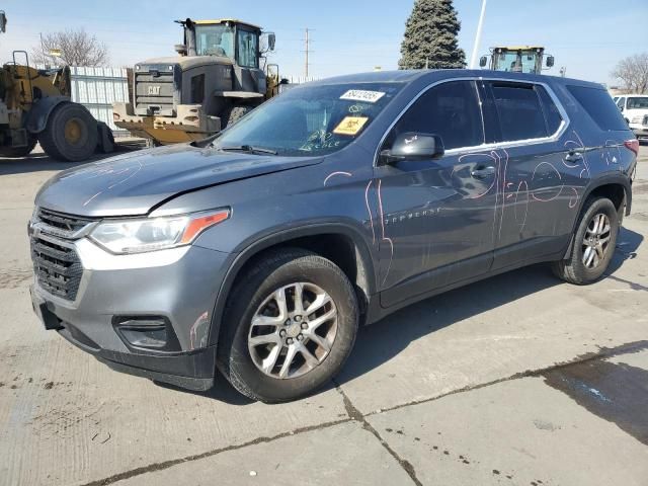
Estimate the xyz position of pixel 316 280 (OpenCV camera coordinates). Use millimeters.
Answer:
(-42, 209, 2930)

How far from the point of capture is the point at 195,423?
282 centimetres

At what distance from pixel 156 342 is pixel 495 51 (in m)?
23.9

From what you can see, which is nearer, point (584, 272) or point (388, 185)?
point (388, 185)

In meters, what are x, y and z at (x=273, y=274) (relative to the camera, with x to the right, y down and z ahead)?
(-0.26, 0.16, 2.75)

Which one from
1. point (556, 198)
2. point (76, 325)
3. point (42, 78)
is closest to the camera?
point (76, 325)

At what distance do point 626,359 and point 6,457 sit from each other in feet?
12.3

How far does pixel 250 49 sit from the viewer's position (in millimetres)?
14148

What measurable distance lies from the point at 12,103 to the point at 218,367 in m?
12.6

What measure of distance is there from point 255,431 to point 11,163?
13.6 m

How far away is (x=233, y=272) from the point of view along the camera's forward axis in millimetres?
2580

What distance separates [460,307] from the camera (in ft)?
14.6

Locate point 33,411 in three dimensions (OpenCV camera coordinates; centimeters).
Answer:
(-158, 92, 290)

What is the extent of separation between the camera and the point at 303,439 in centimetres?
270

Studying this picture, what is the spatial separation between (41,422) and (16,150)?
1353 centimetres

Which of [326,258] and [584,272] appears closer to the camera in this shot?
[326,258]

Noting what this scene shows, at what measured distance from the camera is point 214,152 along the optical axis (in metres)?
3.42

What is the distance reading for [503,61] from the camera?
23.0 metres

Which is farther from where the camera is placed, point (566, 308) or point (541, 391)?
point (566, 308)

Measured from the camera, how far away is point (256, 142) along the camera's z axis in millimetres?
3615

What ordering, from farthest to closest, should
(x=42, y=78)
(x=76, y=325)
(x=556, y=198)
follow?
(x=42, y=78) > (x=556, y=198) > (x=76, y=325)

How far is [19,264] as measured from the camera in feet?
17.5

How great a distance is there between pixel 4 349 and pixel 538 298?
421cm
